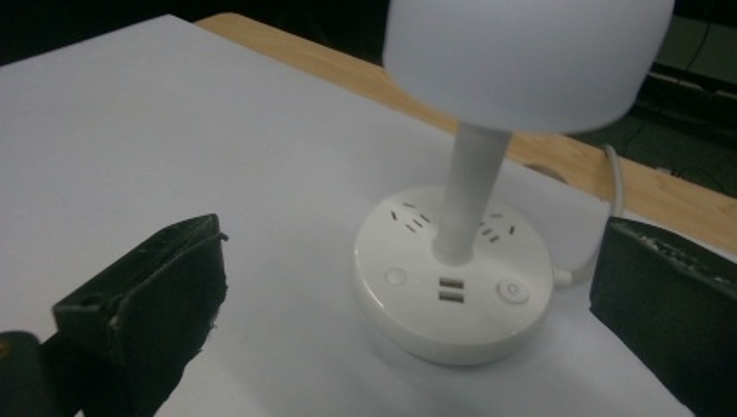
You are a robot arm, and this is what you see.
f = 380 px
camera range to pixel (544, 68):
4.2 in
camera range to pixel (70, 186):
11.7 in
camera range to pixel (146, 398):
2.4 in
